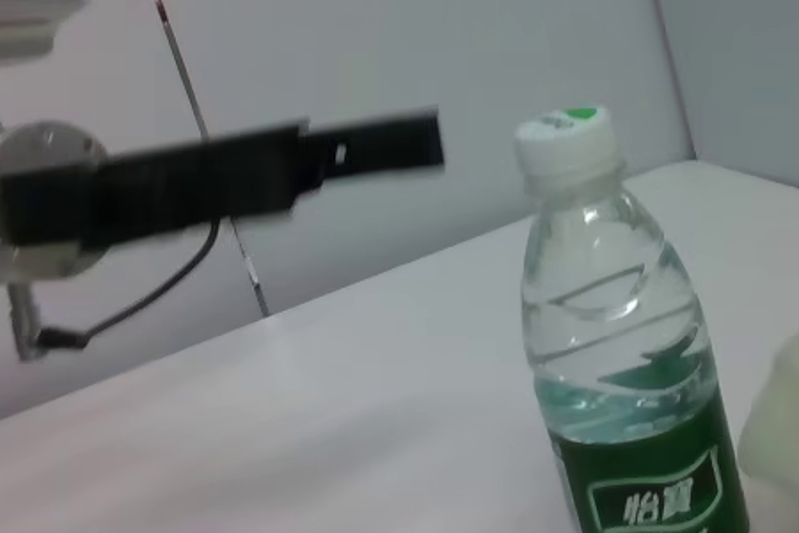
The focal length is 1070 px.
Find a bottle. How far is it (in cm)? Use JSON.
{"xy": [617, 340], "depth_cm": 32.6}
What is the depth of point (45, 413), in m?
0.69
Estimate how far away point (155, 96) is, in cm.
71.6
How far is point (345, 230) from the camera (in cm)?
77.8
